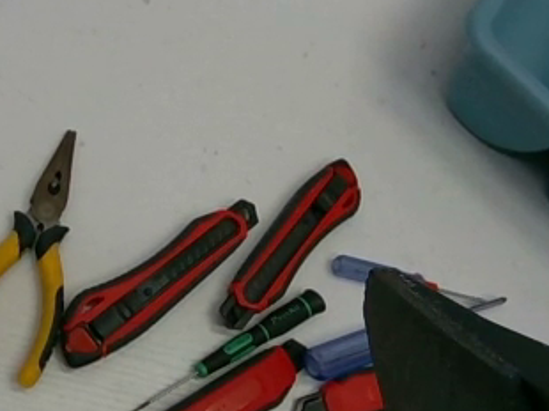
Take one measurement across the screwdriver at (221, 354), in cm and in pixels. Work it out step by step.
Real span ≈ 13.1 cm
Endpoints: (146, 398), (321, 297)
Span in the image = √((321 − 146)² + (398 − 297)²) = 202 px
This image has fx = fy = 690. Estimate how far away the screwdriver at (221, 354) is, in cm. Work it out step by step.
Depth = focal length × real span ÷ span in the image = 690 × 13.1 ÷ 202 = 44.7 cm
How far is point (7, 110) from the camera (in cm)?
43.8
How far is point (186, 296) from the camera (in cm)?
43.6
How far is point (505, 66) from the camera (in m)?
0.486
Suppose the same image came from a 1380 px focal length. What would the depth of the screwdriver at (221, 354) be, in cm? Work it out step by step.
Depth = focal length × real span ÷ span in the image = 1380 × 13.1 ÷ 202 = 89.5 cm
